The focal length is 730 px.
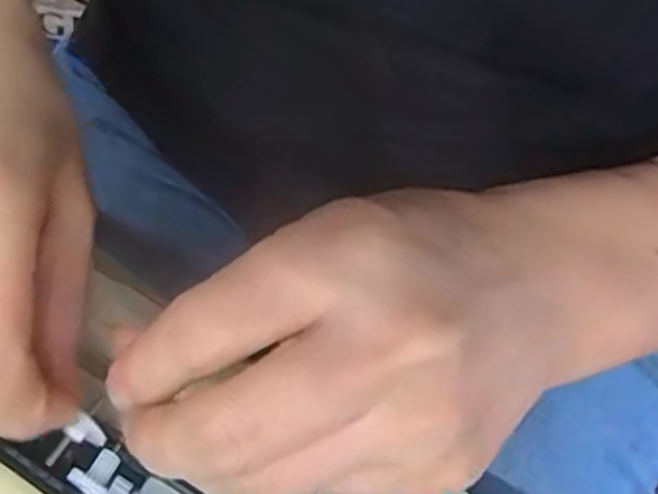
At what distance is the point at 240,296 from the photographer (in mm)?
151

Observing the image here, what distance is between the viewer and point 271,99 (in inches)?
11.95

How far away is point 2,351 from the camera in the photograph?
15.0 centimetres

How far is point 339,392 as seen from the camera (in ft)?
0.477

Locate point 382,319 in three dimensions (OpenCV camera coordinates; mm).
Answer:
(9, 13, 145)

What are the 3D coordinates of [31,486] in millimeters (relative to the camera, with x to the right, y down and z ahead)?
(-81, 65, 193)

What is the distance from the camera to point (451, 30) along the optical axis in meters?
0.228

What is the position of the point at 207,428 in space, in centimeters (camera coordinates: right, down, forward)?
(-2.4, 3.5, 14.2)

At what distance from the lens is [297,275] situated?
148 millimetres

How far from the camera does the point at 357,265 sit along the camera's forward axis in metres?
0.147

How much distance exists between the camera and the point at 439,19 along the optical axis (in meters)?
0.227

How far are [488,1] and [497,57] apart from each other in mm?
24

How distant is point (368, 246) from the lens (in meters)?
0.147
